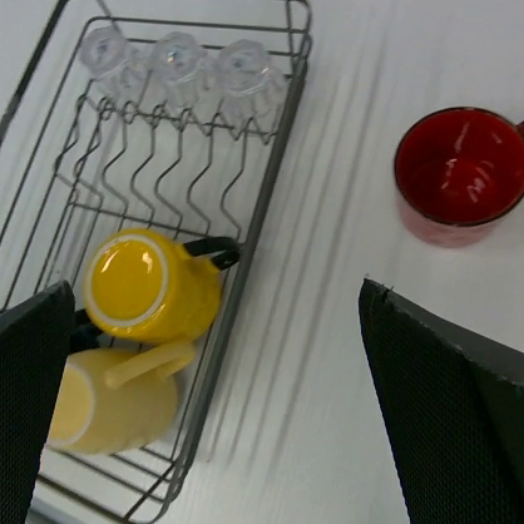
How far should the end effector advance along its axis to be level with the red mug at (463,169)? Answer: Approx. 21.3cm.
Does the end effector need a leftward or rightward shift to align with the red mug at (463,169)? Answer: For the red mug at (463,169), it's right.
